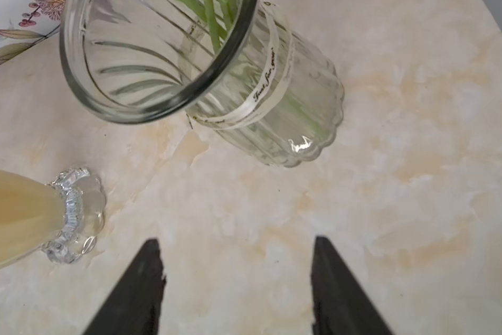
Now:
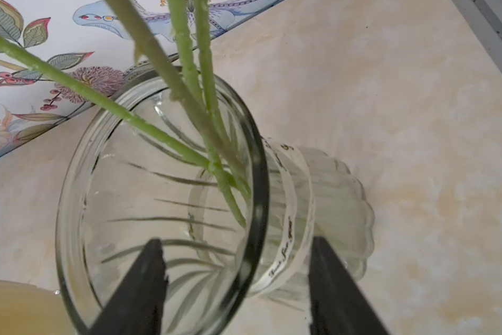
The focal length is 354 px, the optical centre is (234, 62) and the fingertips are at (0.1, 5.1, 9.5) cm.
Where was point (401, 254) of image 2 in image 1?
[366, 130]
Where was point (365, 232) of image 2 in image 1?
[334, 105]
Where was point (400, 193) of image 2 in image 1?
[367, 80]
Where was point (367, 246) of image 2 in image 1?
[335, 117]
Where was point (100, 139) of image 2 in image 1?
out of view
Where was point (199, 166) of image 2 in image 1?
[190, 11]
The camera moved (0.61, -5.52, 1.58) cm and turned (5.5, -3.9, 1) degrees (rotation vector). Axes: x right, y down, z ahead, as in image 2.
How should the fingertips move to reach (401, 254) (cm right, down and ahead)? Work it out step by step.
In image 1: (366, 130)
Lens distortion: small, but non-square pixels can throw off triangulation
Depth by eye ≈ 26.6 cm
Right of the camera ≈ 12.6 cm
Down from the camera ≈ 13.5 cm
Offset = (right, down, depth) − fingertips = (12.6, 13.5, 26.6) − (0.1, 5.1, 9.5) = (12.5, 8.4, 17.1) cm
Between the fingers? no
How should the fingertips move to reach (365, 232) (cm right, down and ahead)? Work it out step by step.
In image 1: (334, 105)
Lens distortion: small, but non-square pixels can throw off triangulation
Depth by eye ≈ 27.2 cm
Right of the camera ≈ 10.0 cm
Down from the camera ≈ 12.2 cm
Offset = (right, down, depth) − fingertips = (10.0, 12.2, 27.2) − (0.1, 5.1, 9.5) = (9.9, 7.1, 17.7) cm
Between the fingers? no
